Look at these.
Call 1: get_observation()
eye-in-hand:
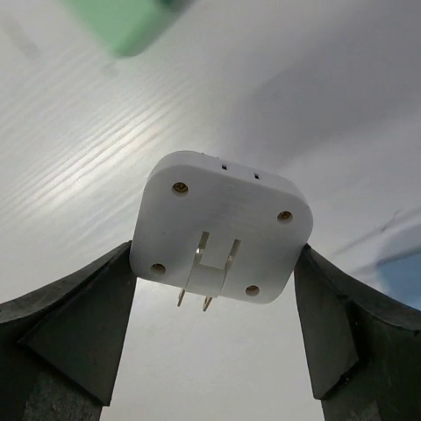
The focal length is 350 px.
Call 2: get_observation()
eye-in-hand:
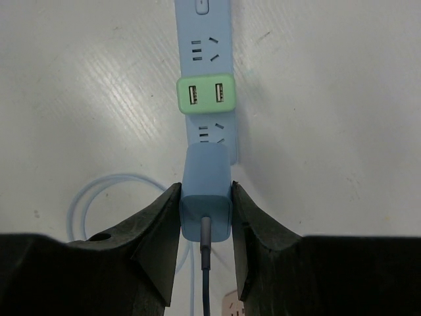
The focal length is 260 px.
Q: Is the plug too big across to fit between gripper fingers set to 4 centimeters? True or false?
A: False
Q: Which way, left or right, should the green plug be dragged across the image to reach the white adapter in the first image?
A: Right
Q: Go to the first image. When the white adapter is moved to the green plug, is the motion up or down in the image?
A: Up
